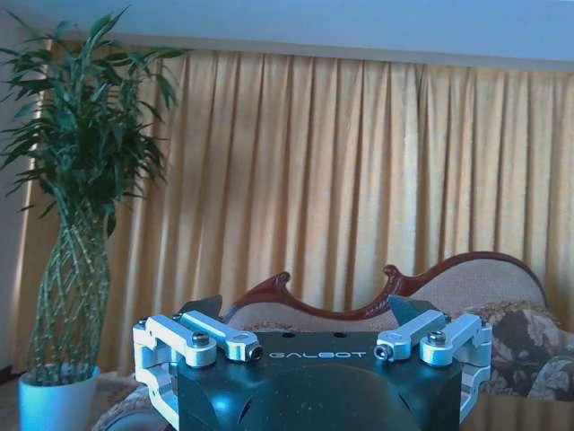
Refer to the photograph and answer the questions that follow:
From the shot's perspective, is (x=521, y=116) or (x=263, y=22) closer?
(x=263, y=22)

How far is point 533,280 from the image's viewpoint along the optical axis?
1800mm

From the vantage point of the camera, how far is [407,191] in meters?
2.36

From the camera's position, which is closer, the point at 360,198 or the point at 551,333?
the point at 551,333

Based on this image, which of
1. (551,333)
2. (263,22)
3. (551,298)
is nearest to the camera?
(551,333)

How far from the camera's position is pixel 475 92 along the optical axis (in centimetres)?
247.5

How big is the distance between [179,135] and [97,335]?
4.528 feet

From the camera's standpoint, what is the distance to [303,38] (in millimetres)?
2166

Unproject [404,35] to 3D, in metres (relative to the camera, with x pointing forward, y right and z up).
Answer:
(2.047, 0.677, 1.075)

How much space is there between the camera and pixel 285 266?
2.38 metres

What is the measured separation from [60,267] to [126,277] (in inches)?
29.47

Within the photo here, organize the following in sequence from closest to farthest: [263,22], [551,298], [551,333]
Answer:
1. [551,333]
2. [263,22]
3. [551,298]

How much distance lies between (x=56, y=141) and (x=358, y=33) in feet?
5.62

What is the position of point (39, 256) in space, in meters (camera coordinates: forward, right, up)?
(2.391, -1.697, -0.248)

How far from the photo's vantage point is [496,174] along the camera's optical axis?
2432 mm

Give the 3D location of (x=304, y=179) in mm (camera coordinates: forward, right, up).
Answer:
(2427, 108, 280)

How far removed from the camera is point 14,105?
2.21 metres

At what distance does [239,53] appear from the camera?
2.48 meters

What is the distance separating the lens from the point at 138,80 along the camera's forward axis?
190.7 cm

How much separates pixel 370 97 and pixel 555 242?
1.61 meters

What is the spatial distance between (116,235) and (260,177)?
1.06 meters

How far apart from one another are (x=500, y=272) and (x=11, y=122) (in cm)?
298.6
